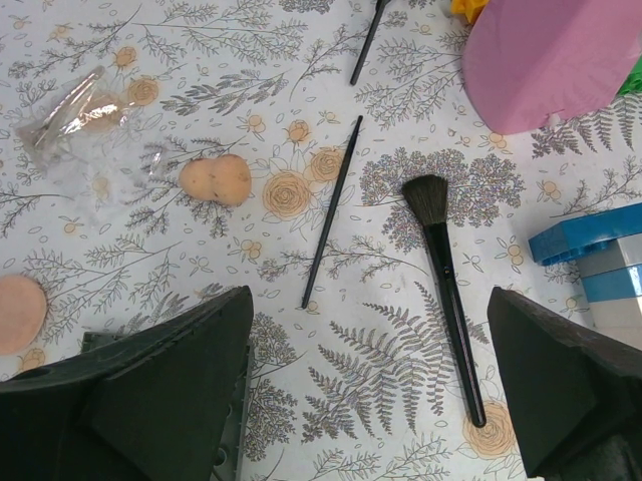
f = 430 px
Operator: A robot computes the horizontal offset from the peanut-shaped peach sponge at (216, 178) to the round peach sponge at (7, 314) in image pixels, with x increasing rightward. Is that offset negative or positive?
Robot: negative
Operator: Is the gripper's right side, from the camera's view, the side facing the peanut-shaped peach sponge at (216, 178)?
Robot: no
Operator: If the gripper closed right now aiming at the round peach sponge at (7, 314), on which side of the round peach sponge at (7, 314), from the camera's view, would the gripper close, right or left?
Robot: right
